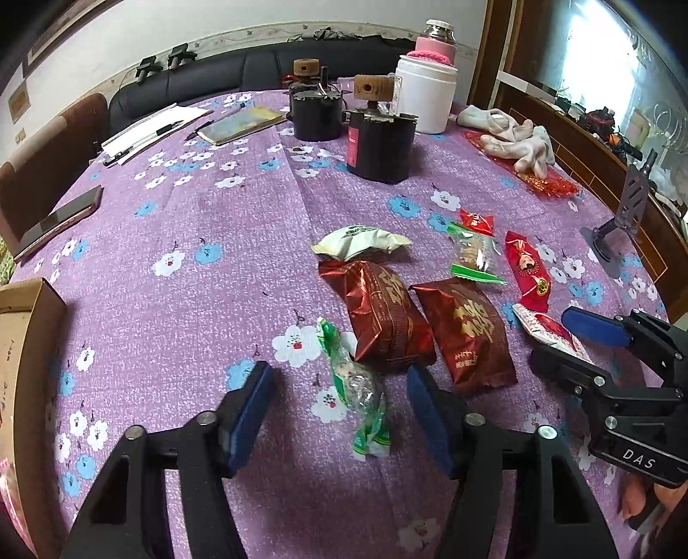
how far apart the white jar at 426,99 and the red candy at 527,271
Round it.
26 cm
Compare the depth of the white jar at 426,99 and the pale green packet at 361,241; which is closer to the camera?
The pale green packet
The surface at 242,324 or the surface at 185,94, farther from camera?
The surface at 185,94
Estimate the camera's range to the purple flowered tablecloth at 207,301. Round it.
14 cm
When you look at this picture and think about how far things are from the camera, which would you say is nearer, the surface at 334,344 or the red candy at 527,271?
The surface at 334,344
